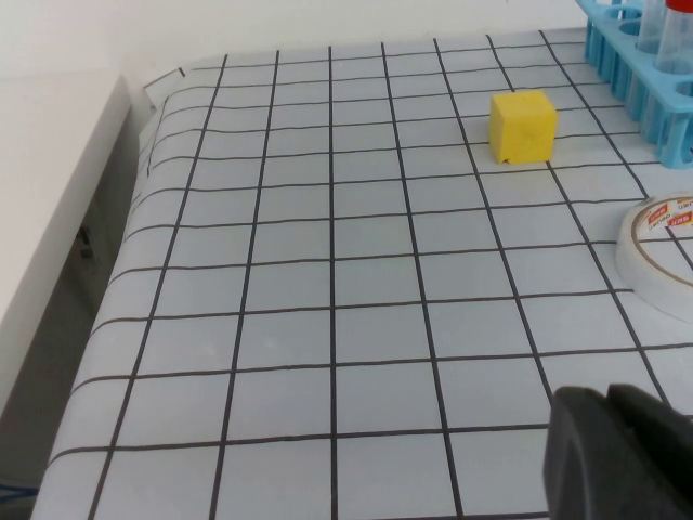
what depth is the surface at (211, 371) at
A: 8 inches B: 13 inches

B: 13 inches

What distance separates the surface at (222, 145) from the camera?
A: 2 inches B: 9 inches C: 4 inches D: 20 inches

D: 20 inches

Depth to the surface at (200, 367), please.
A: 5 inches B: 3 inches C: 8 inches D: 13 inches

D: 13 inches

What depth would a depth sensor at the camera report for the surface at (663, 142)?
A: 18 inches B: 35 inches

A: 18 inches

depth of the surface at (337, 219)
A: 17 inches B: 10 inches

A: 17 inches

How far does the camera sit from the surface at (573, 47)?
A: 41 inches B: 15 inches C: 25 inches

C: 25 inches

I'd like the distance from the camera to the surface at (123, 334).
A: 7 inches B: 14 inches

B: 14 inches

